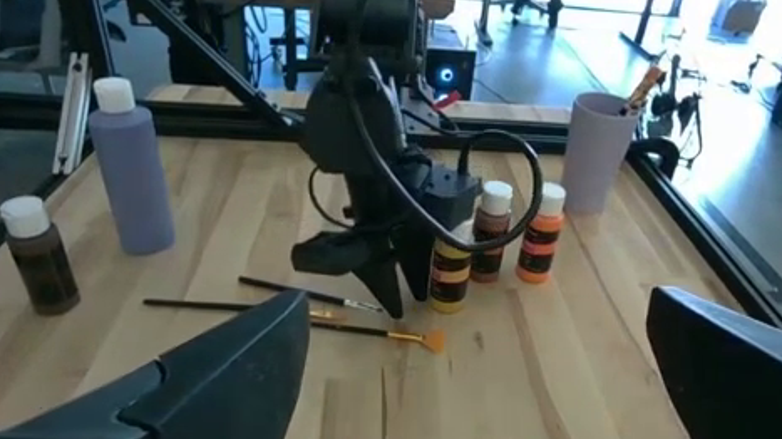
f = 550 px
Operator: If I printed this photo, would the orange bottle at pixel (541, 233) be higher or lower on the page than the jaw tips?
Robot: Higher.
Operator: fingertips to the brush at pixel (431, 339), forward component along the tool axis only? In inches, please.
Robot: Roughly 12.0 in.
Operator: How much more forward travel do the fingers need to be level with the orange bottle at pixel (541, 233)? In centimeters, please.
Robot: Roughly 38.1 cm.
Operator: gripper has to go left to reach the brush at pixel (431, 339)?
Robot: Yes.
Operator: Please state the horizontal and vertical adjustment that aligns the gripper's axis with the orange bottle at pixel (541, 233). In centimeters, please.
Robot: Right by 8.4 cm; down by 13.5 cm.
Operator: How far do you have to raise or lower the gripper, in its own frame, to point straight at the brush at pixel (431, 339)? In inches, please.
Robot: Down by 7.9 in.
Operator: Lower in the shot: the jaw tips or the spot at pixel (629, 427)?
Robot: The spot at pixel (629, 427).
